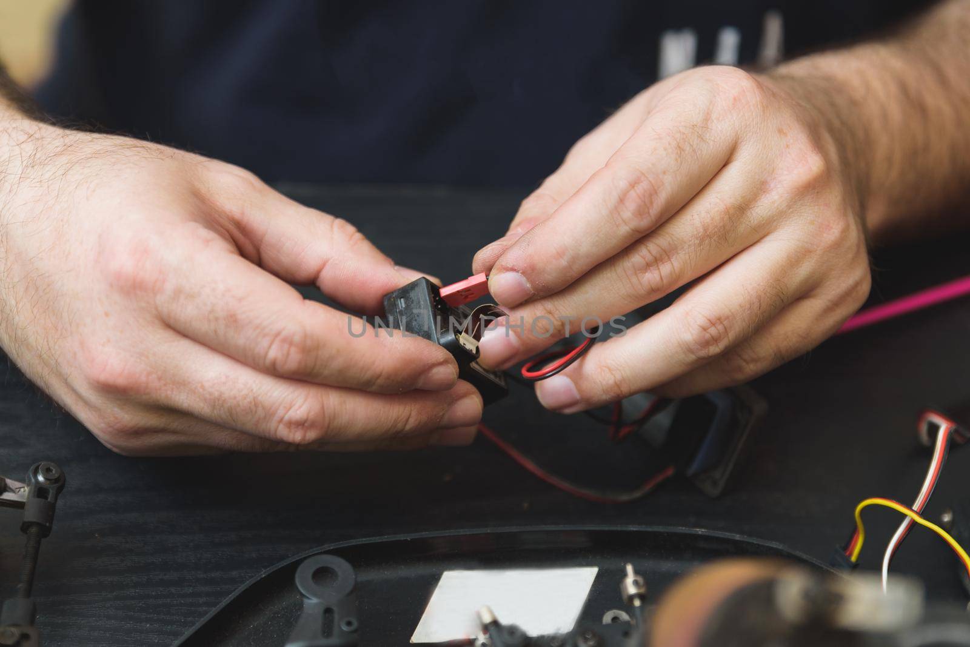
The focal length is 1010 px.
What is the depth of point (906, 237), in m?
0.396
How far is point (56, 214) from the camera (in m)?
0.263
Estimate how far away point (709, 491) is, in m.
0.304
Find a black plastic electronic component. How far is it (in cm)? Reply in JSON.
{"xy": [446, 330], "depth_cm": 27.0}
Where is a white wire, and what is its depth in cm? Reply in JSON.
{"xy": [918, 503], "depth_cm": 27.5}
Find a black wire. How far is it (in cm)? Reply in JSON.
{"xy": [575, 357], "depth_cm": 28.0}
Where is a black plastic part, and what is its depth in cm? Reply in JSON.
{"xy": [707, 434], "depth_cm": 30.3}
